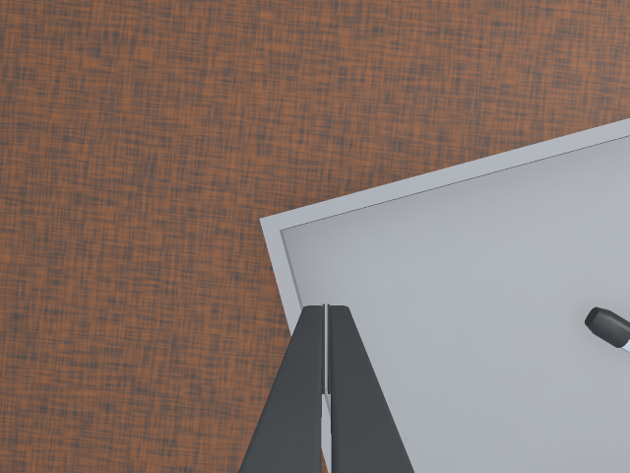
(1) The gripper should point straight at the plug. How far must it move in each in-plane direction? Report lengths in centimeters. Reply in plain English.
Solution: Before approaching the plug, the arm must first move 14.2 cm right and 7.0 cm down.
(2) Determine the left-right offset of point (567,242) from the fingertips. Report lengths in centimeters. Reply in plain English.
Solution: Compared with the fingertips, point (567,242) sits off to the side by 12.5 cm right.
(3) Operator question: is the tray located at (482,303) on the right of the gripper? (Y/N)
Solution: Y
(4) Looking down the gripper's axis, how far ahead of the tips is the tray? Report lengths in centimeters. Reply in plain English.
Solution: Depth-wise, along the approach, the tray lies in front of the fingers by 11.4 cm.
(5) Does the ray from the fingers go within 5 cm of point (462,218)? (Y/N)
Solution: N
